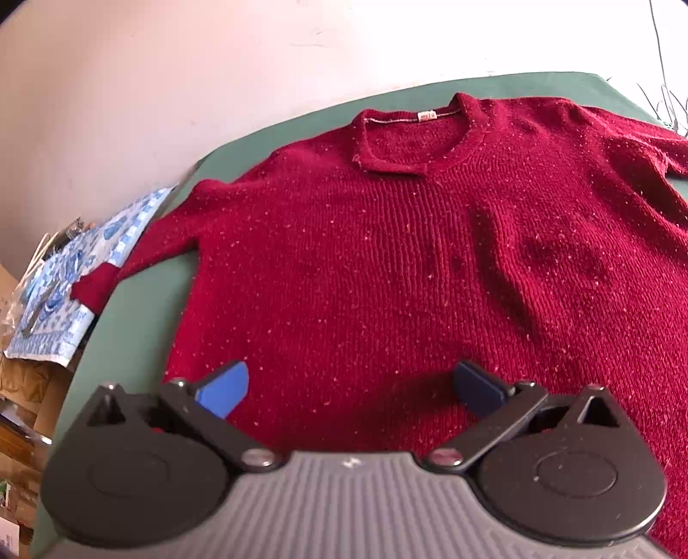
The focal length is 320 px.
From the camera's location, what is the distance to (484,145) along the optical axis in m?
0.277

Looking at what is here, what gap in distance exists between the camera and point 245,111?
55.4cm

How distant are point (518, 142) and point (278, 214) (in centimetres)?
25.1

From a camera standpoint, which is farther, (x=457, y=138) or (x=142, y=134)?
(x=142, y=134)

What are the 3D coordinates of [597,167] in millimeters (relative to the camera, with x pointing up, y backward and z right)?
(101, -203, 222)

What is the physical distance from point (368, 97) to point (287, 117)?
163 millimetres

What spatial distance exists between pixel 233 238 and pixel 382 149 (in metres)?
0.192

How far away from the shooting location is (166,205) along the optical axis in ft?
2.024

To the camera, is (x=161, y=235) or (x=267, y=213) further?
(x=161, y=235)

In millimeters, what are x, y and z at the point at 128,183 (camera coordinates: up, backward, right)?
(264, -689, -585)

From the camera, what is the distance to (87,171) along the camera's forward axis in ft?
2.135

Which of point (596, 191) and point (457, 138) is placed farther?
point (457, 138)

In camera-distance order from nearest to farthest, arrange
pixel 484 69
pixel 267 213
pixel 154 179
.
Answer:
pixel 267 213, pixel 484 69, pixel 154 179

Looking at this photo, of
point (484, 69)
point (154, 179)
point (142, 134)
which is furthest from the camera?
point (154, 179)

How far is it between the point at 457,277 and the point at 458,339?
4.4cm

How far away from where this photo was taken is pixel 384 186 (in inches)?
10.87

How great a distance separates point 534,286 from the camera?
0.162 m

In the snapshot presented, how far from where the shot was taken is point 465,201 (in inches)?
8.99

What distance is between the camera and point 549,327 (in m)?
0.143

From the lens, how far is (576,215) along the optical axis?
0.183m

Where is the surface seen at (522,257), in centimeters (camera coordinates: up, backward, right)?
(1.5, -17.9, 11.1)

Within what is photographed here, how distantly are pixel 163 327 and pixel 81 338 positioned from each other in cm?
28.5

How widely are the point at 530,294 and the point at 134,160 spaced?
0.855 meters
